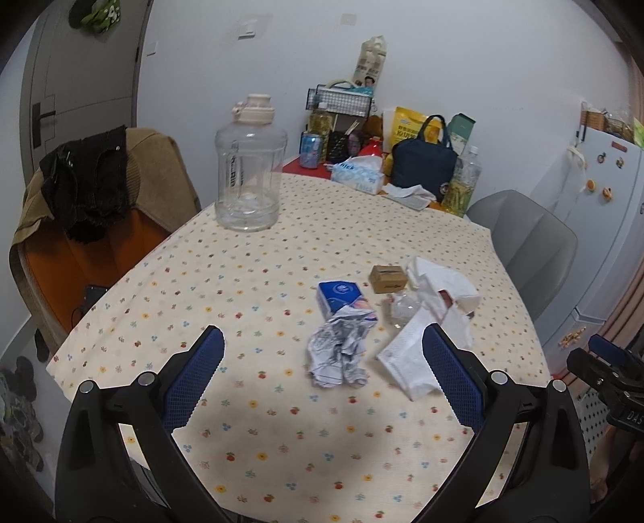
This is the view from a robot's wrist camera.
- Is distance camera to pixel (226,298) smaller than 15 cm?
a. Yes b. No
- b
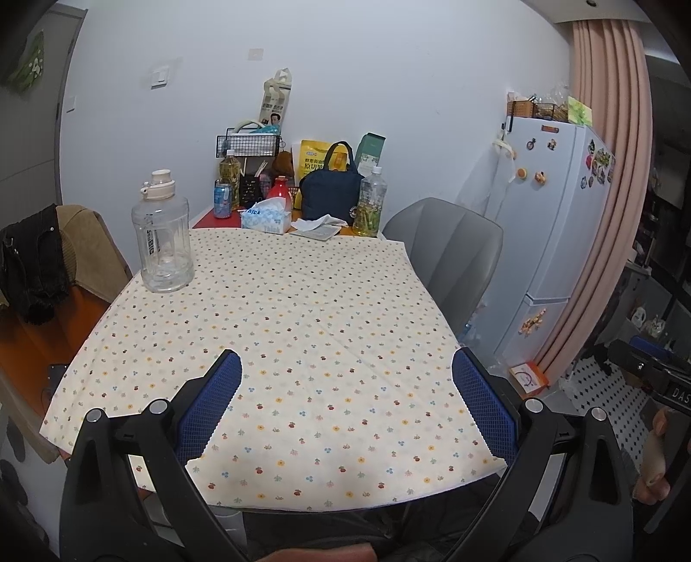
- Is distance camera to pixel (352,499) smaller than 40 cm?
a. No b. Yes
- b
